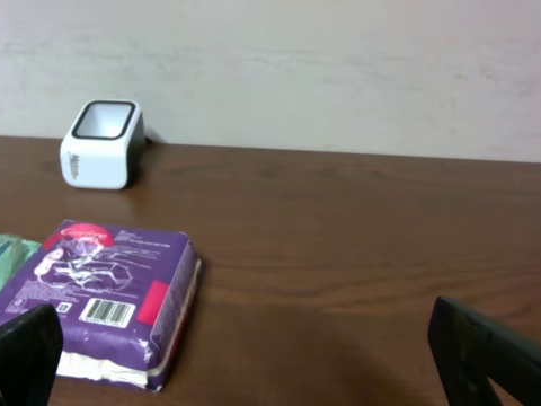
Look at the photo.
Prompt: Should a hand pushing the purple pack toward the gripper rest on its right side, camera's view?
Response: No.

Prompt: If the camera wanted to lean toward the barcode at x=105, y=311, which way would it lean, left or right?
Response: Left.

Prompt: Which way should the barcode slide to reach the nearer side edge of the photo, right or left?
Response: Left.

